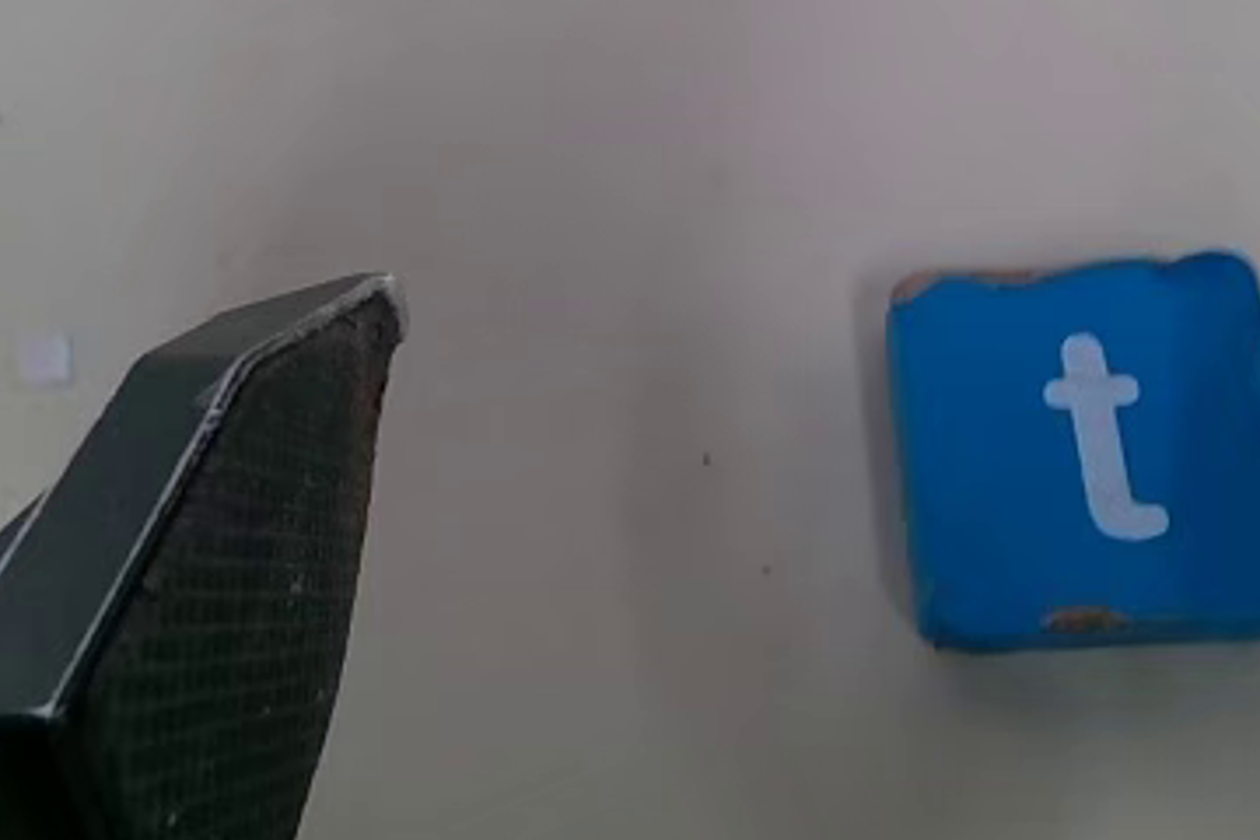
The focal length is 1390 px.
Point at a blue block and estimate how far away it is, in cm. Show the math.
Position in the image: (1100, 460)
Endpoints: (1091, 267), (1124, 640)
Size in pixels = √((1124 − 1091)² + (640 − 267)²) = 374 px
Actual size ≈ 3.1 cm
Depth = focal length × actual size / size in pixels = 1390 × 3.1 / 374 = 11.5 cm
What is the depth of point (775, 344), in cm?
12.9
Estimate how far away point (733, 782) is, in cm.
10.9
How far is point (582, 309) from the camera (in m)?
0.13
